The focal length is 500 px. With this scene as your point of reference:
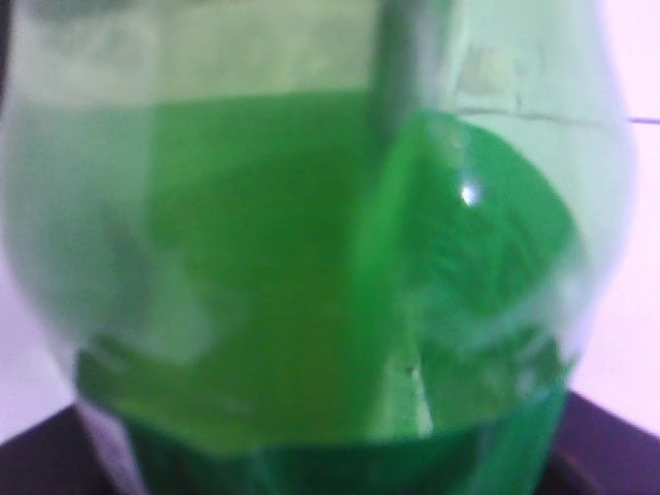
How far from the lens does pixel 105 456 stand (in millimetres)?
63

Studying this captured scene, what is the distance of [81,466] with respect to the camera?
0.061m

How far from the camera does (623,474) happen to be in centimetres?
5.6

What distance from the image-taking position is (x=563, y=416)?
72 millimetres
